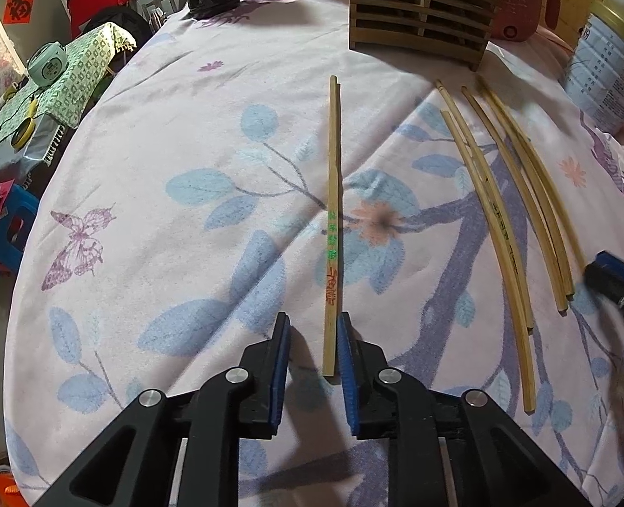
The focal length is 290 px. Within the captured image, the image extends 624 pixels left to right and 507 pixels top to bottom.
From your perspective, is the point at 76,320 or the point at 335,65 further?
the point at 335,65

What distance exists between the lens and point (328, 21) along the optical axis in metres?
0.263

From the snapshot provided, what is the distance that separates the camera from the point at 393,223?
15.1 centimetres

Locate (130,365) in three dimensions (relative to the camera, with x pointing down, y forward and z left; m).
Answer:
(0.059, 0.120, 0.095)

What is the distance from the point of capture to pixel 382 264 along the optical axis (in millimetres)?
142

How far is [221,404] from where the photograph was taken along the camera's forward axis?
0.065 metres

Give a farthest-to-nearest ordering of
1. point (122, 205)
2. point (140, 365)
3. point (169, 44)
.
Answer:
point (169, 44)
point (122, 205)
point (140, 365)

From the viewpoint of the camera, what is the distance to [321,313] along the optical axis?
5.21 inches

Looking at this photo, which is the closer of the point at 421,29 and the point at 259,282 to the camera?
the point at 259,282

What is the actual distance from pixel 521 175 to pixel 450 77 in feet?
0.405

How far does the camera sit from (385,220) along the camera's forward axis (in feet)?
0.498

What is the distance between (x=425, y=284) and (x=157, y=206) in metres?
0.161

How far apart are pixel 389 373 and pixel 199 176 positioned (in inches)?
6.05

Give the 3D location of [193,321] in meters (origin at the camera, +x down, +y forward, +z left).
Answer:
(0.034, 0.131, 0.059)

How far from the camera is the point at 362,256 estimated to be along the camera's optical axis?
0.472ft

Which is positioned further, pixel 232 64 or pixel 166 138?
pixel 232 64

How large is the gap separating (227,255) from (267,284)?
27 mm

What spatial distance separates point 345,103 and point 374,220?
0.333ft

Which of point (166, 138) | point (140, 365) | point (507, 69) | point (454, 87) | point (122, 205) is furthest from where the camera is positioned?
point (507, 69)

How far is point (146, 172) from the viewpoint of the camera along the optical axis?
169 mm

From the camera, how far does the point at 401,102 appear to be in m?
0.194

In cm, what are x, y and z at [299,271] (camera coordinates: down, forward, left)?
(0.9, 14.1, 0.6)

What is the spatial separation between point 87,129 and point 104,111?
25 mm
